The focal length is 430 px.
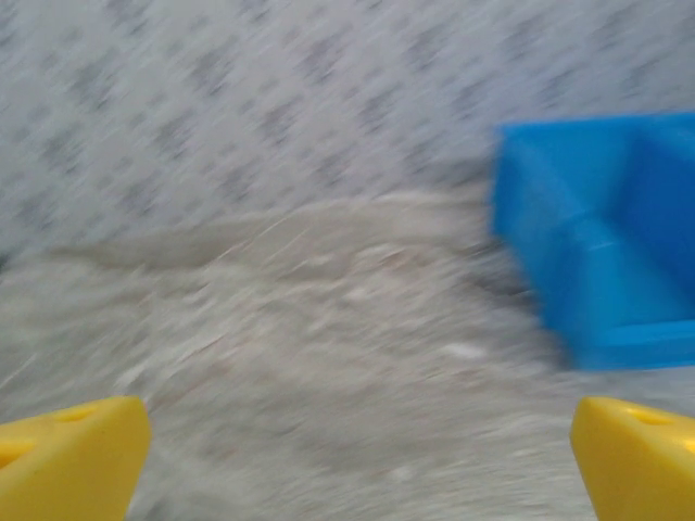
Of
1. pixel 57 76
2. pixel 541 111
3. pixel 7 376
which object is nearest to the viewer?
pixel 7 376

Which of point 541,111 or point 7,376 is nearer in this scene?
point 7,376

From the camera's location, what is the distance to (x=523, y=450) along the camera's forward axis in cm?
28.5

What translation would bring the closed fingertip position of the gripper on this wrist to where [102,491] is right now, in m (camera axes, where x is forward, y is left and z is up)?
(-0.014, 0.048, -0.008)

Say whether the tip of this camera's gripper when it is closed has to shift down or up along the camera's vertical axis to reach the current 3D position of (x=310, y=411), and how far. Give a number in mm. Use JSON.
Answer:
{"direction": "down", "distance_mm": 77}

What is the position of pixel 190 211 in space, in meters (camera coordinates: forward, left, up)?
(0.523, 0.200, 0.062)

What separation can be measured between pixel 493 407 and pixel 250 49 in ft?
1.318

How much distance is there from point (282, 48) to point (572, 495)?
1.493 ft

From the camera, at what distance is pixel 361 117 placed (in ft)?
1.639

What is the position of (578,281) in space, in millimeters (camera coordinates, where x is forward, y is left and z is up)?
(293, -156, -14)

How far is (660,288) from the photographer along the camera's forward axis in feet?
1.277

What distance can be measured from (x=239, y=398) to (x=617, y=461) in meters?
0.293

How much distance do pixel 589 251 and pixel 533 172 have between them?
0.328ft

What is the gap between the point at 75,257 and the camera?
481mm

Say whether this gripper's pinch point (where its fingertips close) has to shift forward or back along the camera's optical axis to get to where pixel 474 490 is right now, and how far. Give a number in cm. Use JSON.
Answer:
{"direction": "forward", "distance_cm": 17.5}

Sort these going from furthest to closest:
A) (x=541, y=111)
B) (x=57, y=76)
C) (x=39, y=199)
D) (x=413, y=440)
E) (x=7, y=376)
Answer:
(x=541, y=111)
(x=39, y=199)
(x=57, y=76)
(x=7, y=376)
(x=413, y=440)

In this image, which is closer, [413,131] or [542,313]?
[542,313]

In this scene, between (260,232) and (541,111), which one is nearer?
(260,232)

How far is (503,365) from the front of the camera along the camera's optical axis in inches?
13.36

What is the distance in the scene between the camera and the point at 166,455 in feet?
0.970

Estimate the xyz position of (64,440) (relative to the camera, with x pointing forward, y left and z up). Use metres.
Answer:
(0.070, 0.048, -0.030)

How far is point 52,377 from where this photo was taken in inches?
13.88

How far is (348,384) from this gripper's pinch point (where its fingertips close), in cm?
24.7

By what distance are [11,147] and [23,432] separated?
49.2 centimetres

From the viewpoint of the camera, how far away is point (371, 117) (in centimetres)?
50.2

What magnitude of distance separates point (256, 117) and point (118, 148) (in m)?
0.153

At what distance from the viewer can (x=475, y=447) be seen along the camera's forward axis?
289mm
